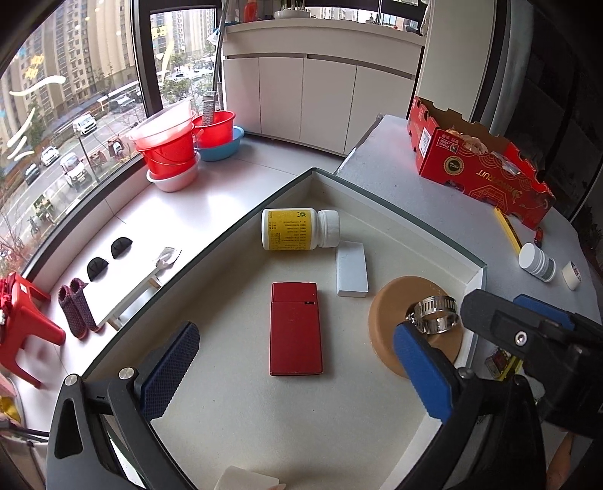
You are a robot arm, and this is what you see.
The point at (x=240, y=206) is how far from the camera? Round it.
~105 cm.
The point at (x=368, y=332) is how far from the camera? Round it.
~16 cm.
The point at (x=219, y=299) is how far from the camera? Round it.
~17 cm.
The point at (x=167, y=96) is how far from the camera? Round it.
~100 cm.
